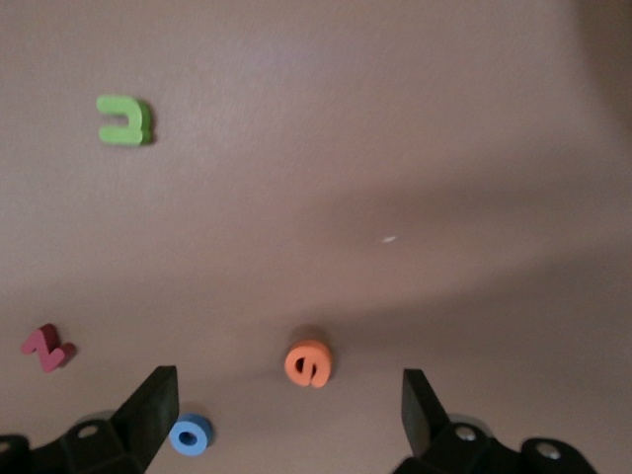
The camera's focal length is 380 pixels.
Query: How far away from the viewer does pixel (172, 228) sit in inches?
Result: 8.4
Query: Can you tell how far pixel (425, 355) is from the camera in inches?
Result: 8.3
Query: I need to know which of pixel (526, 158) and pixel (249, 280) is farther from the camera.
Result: pixel (249, 280)
